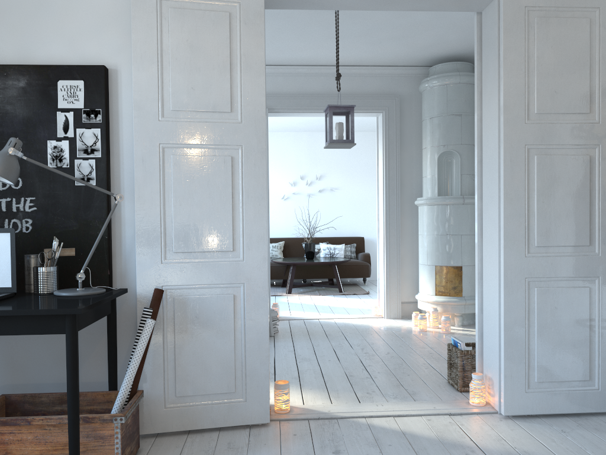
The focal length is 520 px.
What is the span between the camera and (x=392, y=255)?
5.90 m

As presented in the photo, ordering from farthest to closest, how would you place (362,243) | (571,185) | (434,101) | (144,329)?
(362,243), (434,101), (571,185), (144,329)

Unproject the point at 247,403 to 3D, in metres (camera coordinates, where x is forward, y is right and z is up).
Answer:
(2.76, -0.29, -0.88)

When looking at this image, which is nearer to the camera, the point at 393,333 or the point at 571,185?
the point at 571,185

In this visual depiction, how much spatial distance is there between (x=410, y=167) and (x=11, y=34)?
4228 mm

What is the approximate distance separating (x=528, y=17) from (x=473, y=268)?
3.02 meters

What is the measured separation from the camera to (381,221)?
6.02 meters

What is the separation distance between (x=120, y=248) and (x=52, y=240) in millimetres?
337

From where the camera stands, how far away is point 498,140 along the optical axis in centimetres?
291

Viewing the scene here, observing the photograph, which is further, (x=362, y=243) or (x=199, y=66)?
(x=362, y=243)

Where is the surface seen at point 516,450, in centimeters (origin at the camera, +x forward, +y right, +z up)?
(247, 101, -100)

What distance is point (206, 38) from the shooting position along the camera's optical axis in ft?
8.78

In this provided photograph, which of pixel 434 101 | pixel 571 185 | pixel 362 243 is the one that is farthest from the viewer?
pixel 362 243

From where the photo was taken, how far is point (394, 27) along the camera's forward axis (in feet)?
15.3

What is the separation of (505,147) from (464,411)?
4.86 ft

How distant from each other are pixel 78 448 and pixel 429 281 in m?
4.10

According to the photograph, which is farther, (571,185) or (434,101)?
(434,101)

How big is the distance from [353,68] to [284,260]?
3.49m

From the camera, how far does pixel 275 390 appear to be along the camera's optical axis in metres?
2.96

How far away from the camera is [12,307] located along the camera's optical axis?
81.9 inches

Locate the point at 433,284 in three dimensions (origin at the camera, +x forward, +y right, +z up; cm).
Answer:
(548, 136, -49)

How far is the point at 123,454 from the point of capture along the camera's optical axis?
2.26 m

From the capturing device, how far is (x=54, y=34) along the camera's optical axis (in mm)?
2750
